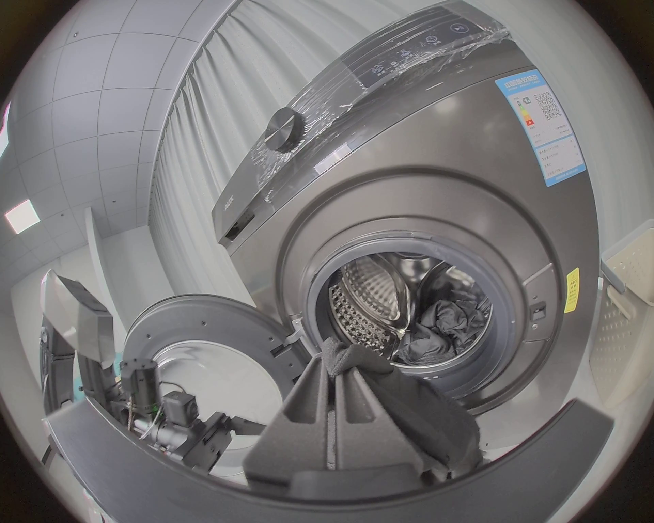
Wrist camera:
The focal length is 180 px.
<question>What's the range from the camera to the point at [249, 195]?</question>
<answer>10.5 inches.</answer>
<question>Estimate the depth separation of the point at [207, 343] relative to the point at [471, 222].</question>
<answer>5.0 inches.</answer>
<question>Distance of the point at [272, 325] from the lens?</question>
<answer>12.6 inches.</answer>
<question>Let me check the distance from the point at [471, 222] to the point at [265, 245].</question>
<answer>11.7 inches.</answer>
<question>What depth would a depth sensor at the camera report for the point at [185, 172]?</question>
<answer>52.4 inches.</answer>
<question>Is the point at [186, 134] nearer the camera than the point at [265, 245] is? (Y/N)</question>
<answer>N.</answer>
<question>Find the distance between the point at [249, 195] and the point at [272, 325].</question>
<answer>9.4 inches.</answer>
